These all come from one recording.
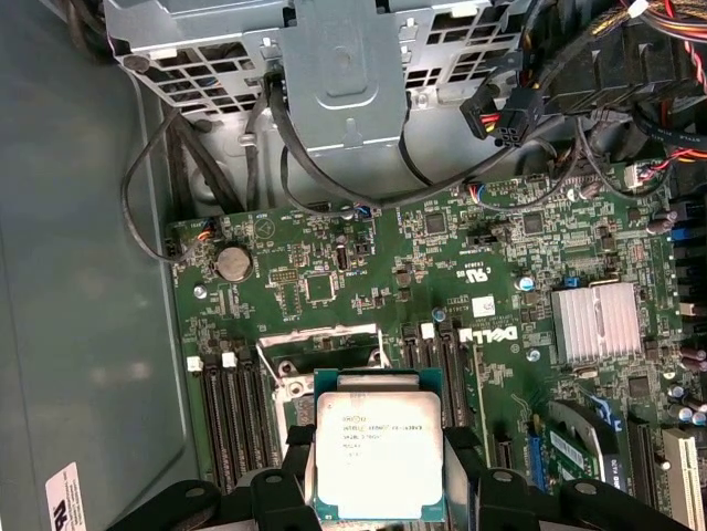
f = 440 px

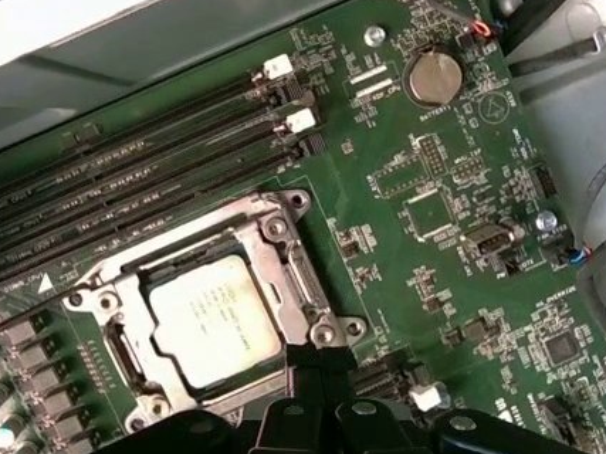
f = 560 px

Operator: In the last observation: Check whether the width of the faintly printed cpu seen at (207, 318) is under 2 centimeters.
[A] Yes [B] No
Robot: B
